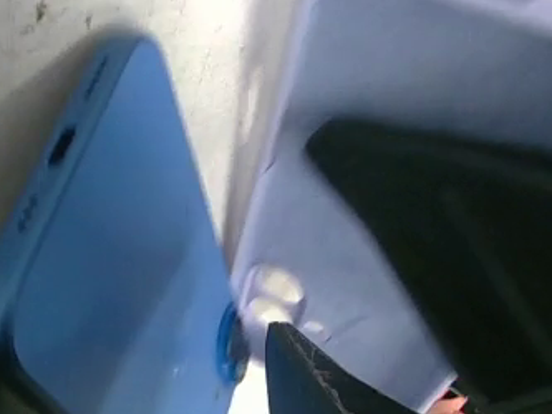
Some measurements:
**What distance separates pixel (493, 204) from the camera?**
about 13.6 cm

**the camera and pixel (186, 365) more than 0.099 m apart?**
yes

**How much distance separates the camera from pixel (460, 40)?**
about 13.1 cm

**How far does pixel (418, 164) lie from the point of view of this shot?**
about 14.2 cm

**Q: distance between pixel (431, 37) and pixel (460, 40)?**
about 0.5 cm

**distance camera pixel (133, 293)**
about 14.1 cm

